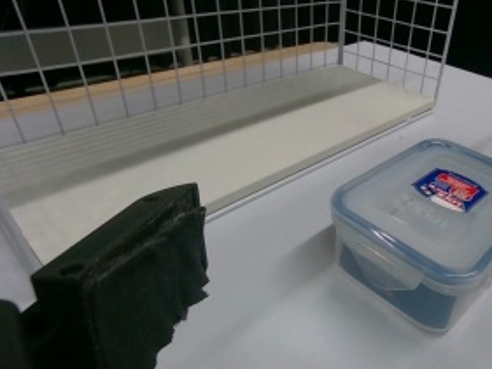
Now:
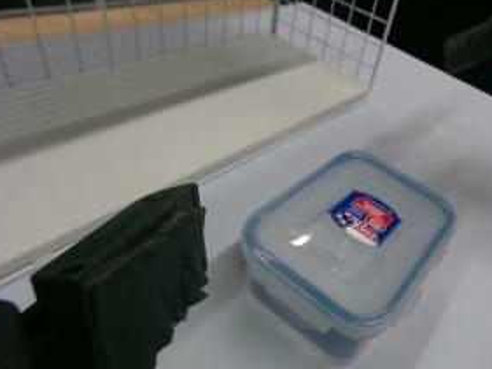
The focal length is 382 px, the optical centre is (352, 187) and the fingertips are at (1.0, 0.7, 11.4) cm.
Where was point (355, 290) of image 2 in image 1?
[444, 248]
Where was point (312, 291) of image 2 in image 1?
[400, 246]
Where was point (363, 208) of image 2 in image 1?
[447, 182]
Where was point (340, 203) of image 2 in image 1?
[424, 178]
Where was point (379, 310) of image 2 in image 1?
[470, 265]
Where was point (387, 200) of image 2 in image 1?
[472, 176]
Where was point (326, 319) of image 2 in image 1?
[415, 271]
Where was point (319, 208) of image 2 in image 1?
[403, 182]
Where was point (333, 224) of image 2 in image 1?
[418, 194]
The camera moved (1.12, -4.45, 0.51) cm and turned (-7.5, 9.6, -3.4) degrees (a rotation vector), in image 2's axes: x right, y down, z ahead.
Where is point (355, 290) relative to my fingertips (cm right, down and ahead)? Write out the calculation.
Same point in image 1: (444, 248)
Lens distortion: small
With the camera's turn undone = (444, 248) rotated by (7.5, -9.6, 3.4) degrees = (375, 200)
Parallax in y = 200 - 290 = -90 px
Pixels from centre = 200 - 187 = 13 px
Depth = (focal length * move down - pixels from centre * move ahead) / parallax = (382 * (-4.45) - 13 * 0.51) / (-90) = (-1699.9 - 6.63) / (-90) = -1706.53 / (-90) = 19.0 cm
Right of the camera = (x - centre x) * depth / focal length = (355 - 352) * 19.0 / 382 = 0.1 cm
Down from the camera = (y - centre y) * depth / focal length = (290 - 187) * 19.0 / 382 = 5.1 cm
From the fingertips = (right, down, depth) - fingertips = (0.1, 5.1, 19.0) - (1.0, 0.7, 11.4) = (-0.9, 4.4, 7.6) cm
Would the fingertips close on that exact spot? no
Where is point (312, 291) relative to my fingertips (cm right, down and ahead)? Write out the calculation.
Same point in image 1: (400, 246)
Lens distortion: small
With the camera's turn undone = (400, 246) rotated by (7.5, -9.6, 3.4) degrees = (333, 196)
Parallax in y = 196 - 291 = -95 px
Pixels from centre = 196 - 187 = 9 px
Depth = (focal length * move down - pixels from centre * move ahead) / parallax = (382 * (-4.45) - 9 * 0.51) / (-95) = (-1699.9 - 4.59) / (-95) = -1704.49 / (-95) = 17.9 cm
Right of the camera = (x - centre x) * depth / focal length = (312 - 352) * 17.9 / 382 = -1.9 cm
Down from the camera = (y - centre y) * depth / focal length = (291 - 187) * 17.9 / 382 = 4.9 cm
From the fingertips = (right, down, depth) - fingertips = (-1.9, 4.9, 17.9) - (1.0, 0.7, 11.4) = (-2.9, 4.2, 6.5) cm
Would the fingertips close on that exact spot? no
